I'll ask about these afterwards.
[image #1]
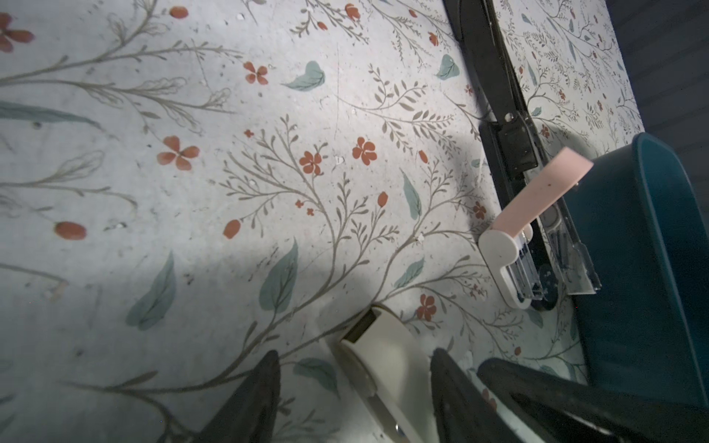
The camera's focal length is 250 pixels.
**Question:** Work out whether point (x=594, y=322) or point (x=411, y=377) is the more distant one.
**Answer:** Point (x=594, y=322)

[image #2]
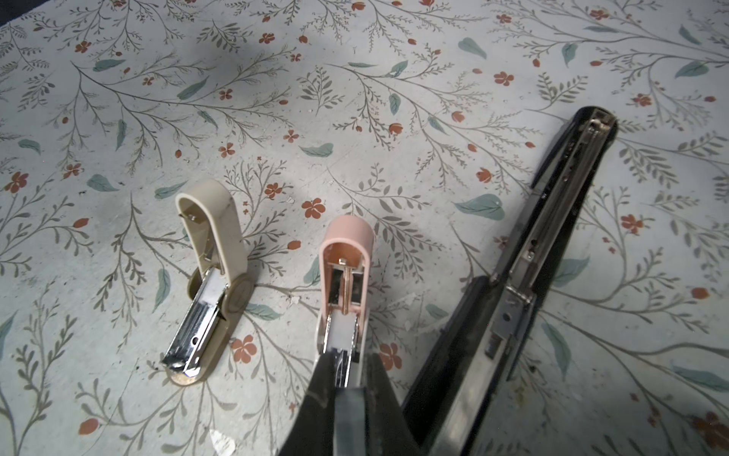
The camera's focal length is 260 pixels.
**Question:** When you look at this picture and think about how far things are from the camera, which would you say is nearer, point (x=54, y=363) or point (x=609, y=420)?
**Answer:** Point (x=609, y=420)

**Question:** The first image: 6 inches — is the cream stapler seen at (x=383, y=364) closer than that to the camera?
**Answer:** Yes

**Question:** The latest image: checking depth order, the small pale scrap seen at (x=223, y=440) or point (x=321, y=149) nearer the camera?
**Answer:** The small pale scrap seen at (x=223, y=440)

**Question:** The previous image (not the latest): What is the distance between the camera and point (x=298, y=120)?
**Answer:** 5.3 inches

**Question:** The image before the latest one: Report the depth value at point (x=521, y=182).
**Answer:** 8.2 inches

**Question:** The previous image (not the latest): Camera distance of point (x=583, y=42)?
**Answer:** 15.8 inches

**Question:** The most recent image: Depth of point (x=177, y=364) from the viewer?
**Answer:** 5.4 inches

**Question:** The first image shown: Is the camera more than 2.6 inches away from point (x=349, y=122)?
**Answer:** Yes

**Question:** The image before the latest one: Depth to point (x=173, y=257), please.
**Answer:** 3.8 inches

